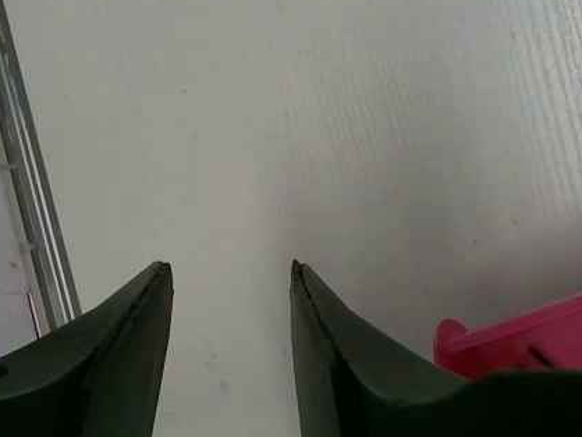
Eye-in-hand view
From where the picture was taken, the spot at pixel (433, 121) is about 0.283 metres away.
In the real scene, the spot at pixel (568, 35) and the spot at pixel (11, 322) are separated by 0.421 metres, point to point.
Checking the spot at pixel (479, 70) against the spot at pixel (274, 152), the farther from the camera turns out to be the spot at pixel (274, 152).
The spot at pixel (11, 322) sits 0.421 metres from the camera.
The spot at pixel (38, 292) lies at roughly 0.411 metres from the camera.
